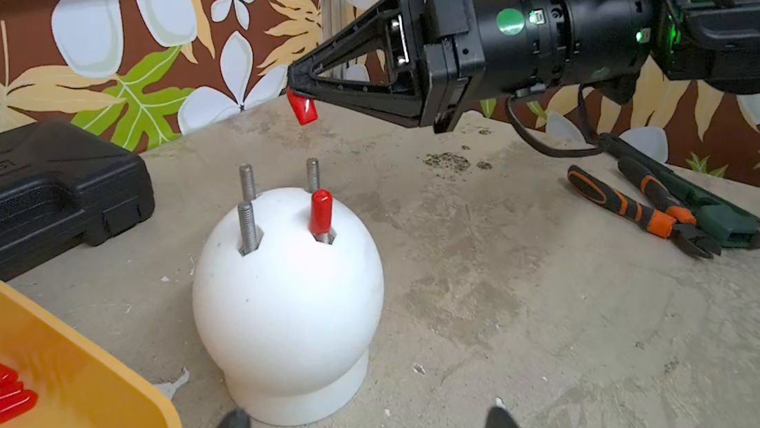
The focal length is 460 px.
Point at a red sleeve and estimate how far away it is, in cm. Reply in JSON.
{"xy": [321, 210], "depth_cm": 25.5}
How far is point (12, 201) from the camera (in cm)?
39.2
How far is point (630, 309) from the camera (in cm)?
36.7
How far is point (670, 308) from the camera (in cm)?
36.7
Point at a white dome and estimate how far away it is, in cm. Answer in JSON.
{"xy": [286, 296], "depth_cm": 25.1}
